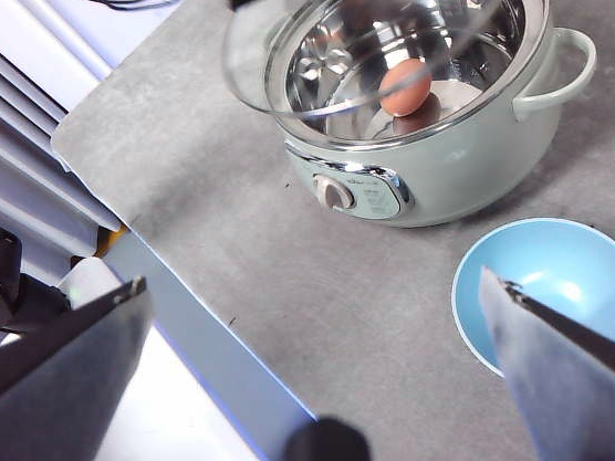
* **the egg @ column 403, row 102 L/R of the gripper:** right
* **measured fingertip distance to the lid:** 15.4 inches
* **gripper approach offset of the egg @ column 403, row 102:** 13.0 inches
